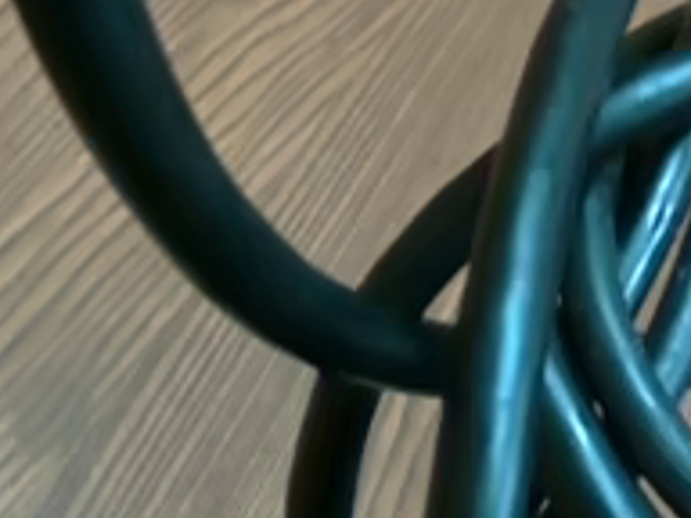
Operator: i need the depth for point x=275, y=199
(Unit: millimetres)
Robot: 522
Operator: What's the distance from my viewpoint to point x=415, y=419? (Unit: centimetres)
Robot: 48.1
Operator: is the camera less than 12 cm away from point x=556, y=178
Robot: yes
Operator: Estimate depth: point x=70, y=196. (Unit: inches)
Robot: 18.8
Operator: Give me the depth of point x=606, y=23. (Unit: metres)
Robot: 0.086
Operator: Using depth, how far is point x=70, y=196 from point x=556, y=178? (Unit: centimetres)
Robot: 41.7
